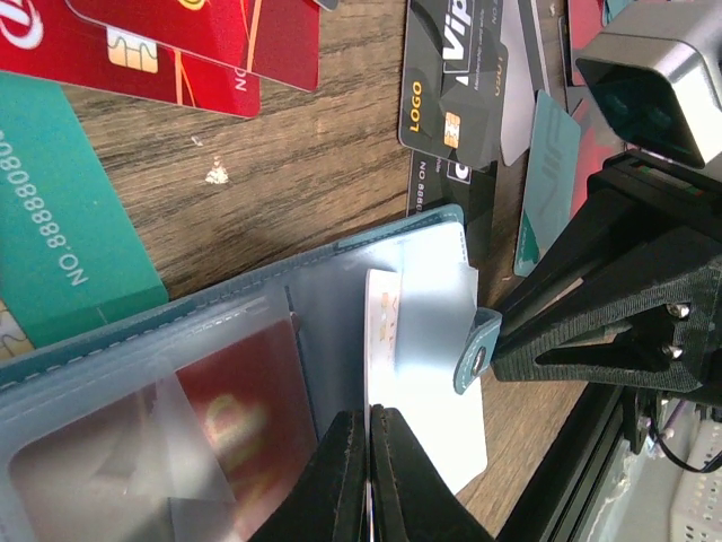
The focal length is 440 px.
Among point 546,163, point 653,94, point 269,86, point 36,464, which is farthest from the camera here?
point 546,163

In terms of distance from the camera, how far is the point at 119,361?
80 mm

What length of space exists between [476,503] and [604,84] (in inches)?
6.85

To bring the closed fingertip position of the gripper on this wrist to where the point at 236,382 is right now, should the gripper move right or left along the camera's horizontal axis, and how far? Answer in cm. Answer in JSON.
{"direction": "left", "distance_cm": 2.9}

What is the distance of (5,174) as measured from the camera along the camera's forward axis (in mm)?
69

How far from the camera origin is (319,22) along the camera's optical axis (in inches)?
4.33

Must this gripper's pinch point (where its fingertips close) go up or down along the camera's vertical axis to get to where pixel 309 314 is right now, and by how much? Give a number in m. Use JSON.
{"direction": "up", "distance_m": 0.025}

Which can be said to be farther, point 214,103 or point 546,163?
point 546,163

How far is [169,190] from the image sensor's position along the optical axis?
0.287ft

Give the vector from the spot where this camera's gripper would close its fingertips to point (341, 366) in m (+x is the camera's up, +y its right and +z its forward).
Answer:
(0.010, -0.007, 0.024)

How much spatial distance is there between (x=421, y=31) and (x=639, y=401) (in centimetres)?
35.2

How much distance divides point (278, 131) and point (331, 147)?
0.017 meters

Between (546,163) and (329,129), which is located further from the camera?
(546,163)

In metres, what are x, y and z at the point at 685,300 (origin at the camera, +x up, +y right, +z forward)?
(-0.008, 0.103, 0.141)

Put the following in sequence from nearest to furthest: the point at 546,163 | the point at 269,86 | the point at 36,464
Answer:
the point at 36,464 → the point at 269,86 → the point at 546,163

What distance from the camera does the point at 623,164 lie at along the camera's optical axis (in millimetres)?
185

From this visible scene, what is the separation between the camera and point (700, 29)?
0.373ft

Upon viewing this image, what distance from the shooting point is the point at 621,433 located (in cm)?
36.3

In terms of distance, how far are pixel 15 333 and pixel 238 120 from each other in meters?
0.058

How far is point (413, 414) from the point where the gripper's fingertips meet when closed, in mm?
39

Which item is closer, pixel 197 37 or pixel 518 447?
pixel 197 37

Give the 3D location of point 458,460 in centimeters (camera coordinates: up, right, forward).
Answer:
(-6.5, 3.3, 15.5)

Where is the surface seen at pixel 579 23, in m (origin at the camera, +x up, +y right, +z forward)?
(0.128, 0.109, 0.222)

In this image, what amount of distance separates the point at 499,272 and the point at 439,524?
150 mm

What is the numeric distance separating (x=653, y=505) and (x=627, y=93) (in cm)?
53.0

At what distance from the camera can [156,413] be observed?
8.6cm

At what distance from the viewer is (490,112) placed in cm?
17.2
